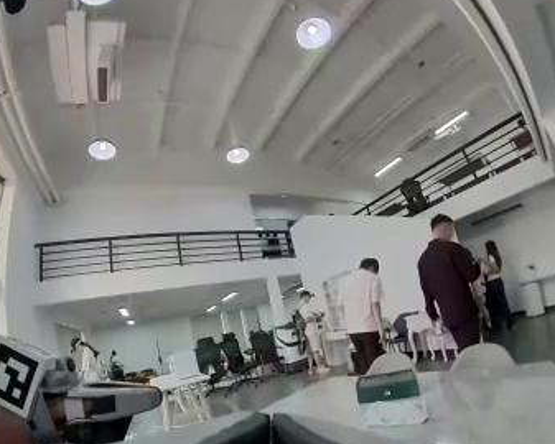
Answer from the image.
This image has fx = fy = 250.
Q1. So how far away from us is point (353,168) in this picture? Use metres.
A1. roughly 9.35m

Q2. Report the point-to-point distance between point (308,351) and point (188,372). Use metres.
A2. roughly 3.27m

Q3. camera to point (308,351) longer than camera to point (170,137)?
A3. no

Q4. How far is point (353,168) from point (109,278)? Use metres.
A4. roughly 8.58m

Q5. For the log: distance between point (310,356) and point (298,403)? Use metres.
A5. roughly 4.30m

